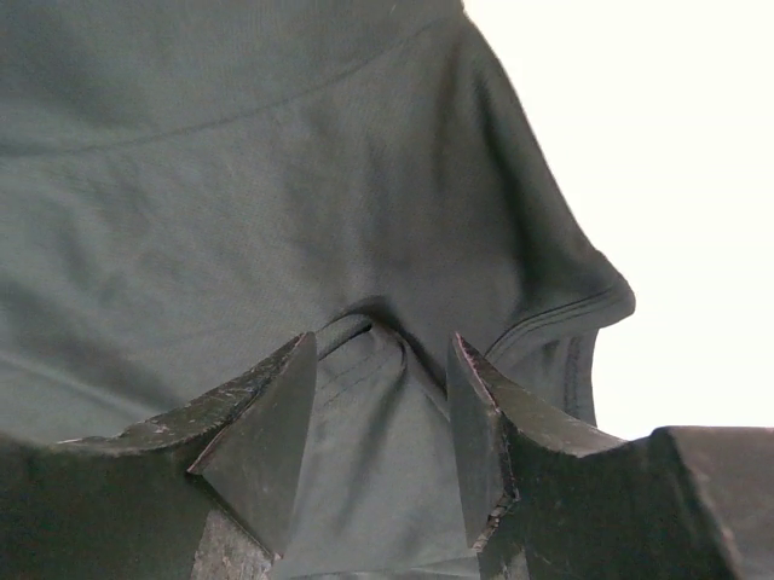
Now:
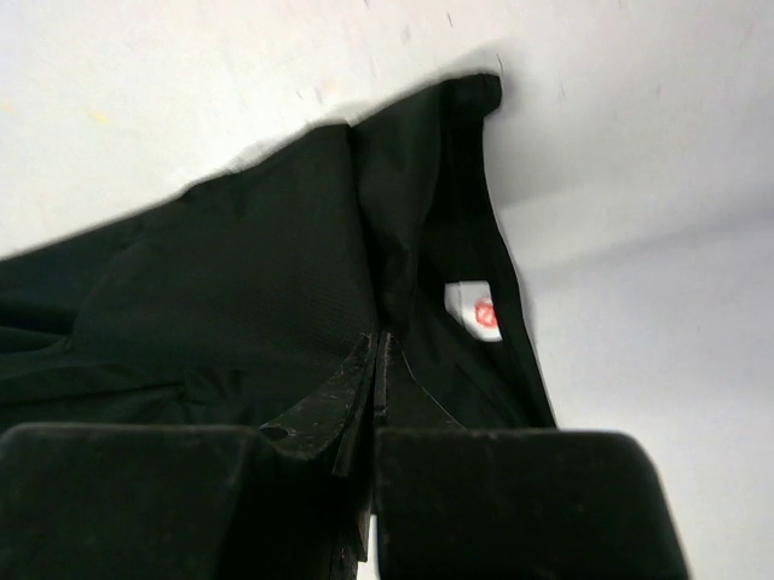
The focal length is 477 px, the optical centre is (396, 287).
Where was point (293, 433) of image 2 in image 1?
on the gripper
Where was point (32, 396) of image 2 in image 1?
out of view
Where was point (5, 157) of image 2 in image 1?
out of view
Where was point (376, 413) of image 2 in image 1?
on the gripper
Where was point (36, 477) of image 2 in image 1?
on the gripper
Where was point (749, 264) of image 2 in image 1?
out of view
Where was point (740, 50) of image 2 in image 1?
out of view
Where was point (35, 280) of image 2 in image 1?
out of view
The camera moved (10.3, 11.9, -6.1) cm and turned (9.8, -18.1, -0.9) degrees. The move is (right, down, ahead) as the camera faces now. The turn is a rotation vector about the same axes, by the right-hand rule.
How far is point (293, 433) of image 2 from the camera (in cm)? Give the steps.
In image 1: it moves with the camera, so can't triangulate
Depth by eye ≈ 7.4 cm
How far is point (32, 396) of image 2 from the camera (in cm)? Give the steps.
In image 1: out of view, so can't triangulate
Depth by eye ≈ 30.8 cm
